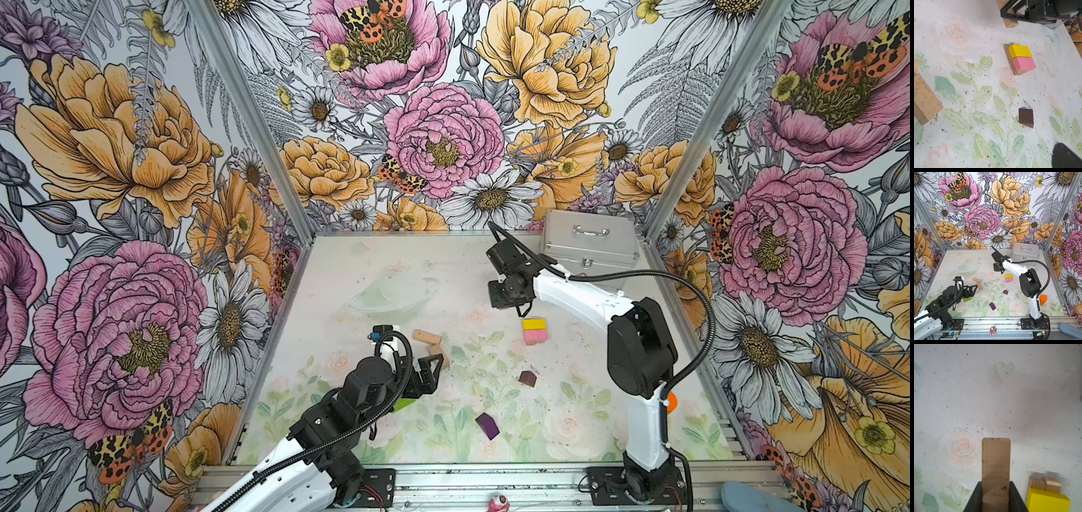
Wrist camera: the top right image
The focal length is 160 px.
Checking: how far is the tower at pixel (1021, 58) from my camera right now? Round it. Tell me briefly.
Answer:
40 cm from the camera.
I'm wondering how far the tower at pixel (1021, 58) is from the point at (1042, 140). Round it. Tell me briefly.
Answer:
Looks like 17 cm.
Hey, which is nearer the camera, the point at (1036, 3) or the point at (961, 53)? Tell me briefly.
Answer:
The point at (1036, 3) is nearer.
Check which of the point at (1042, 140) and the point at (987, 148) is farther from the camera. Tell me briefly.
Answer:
I'd go with the point at (1042, 140).
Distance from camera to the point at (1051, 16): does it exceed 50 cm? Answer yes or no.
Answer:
no
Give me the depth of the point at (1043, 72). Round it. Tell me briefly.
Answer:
It's about 50 cm away.
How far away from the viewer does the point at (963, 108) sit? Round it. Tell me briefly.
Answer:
The depth is 29 cm.
